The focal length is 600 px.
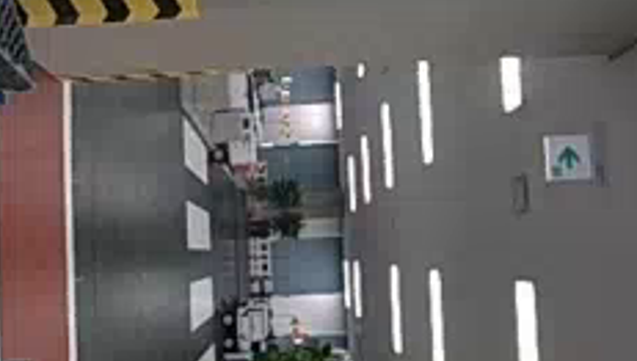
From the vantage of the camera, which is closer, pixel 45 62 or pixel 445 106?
pixel 45 62

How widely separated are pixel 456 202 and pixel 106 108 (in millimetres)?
3365

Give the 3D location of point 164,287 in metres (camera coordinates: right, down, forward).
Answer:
(-1.402, 0.973, 5.269)

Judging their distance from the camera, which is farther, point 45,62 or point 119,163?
point 119,163

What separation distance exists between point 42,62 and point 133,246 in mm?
1952

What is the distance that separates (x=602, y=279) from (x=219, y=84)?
17.756 ft

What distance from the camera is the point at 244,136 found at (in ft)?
29.74

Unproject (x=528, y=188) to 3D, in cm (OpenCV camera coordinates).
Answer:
(137.0, 6.3, 409.0)

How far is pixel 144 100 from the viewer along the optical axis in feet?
16.18

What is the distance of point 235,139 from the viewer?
356.04 inches

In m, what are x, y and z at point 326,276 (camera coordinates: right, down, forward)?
(0.127, 1.751, 10.784)

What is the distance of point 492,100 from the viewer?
187.28 inches

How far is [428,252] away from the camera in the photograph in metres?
6.85

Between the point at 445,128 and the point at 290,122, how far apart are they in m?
5.01

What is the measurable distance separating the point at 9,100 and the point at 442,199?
181.44 inches

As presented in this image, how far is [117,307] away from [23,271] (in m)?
1.44

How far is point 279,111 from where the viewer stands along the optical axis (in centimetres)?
1073.6

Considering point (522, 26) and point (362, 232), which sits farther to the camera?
point (362, 232)

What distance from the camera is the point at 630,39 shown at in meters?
2.81

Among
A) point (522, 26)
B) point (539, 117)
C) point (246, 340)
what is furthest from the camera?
point (246, 340)

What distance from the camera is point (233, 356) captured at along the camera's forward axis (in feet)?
30.88

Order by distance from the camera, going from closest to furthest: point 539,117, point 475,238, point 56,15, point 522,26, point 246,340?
1. point 56,15
2. point 522,26
3. point 539,117
4. point 475,238
5. point 246,340

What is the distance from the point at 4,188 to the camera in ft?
7.33
